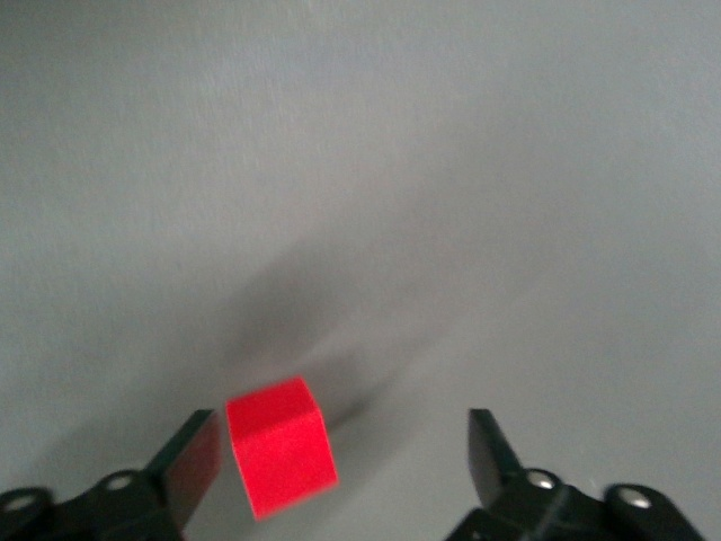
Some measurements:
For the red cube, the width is 1.3 inches.
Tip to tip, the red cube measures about 1.8 inches.
